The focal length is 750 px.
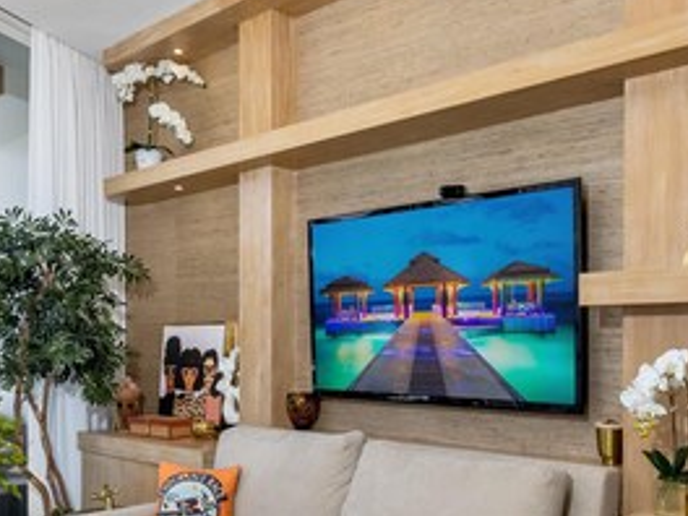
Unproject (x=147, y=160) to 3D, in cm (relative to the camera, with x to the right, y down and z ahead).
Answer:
(-110, -53, 452)

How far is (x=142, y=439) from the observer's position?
3989 millimetres

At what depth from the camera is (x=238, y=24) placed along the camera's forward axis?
414 cm

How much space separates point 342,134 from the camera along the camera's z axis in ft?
10.7

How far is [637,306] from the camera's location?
2.42 metres

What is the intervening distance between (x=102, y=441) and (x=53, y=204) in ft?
4.45

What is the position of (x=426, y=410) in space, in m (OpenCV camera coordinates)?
(0.37, 0.67, 3.19)

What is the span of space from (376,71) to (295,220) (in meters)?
0.82

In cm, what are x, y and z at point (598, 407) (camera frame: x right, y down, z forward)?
(94, 55, 264)

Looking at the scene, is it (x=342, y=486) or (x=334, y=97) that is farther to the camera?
(x=334, y=97)

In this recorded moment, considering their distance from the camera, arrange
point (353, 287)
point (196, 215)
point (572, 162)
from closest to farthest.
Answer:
point (572, 162), point (353, 287), point (196, 215)

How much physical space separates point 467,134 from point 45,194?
250 centimetres

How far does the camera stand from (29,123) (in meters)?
4.50

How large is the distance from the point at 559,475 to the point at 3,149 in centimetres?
364

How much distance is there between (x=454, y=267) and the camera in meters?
3.05

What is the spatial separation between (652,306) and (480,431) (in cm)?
95

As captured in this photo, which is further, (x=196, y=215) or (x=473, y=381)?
(x=196, y=215)

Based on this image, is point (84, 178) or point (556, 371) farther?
point (84, 178)

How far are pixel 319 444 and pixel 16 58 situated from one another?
308 centimetres

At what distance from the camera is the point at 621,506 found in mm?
2339

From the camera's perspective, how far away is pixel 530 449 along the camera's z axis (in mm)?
2813

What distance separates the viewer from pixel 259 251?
380cm

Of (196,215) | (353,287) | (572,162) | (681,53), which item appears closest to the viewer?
(681,53)
